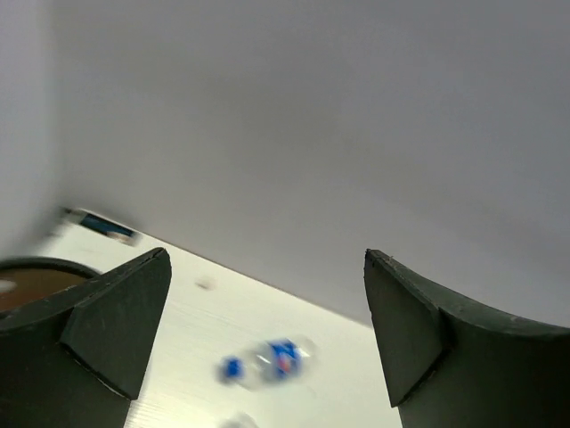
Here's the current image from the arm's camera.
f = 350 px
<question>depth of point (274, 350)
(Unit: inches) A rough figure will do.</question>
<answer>~23 inches</answer>
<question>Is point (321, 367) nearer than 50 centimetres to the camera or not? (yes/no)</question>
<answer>No</answer>
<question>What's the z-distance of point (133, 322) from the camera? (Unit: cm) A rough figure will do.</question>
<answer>~11 centimetres</answer>
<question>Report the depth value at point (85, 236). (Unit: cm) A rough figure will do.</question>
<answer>~62 centimetres</answer>
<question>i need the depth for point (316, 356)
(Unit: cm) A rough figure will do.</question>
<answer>~65 centimetres</answer>
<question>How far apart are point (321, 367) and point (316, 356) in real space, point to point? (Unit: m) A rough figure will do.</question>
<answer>~0.02 metres</answer>
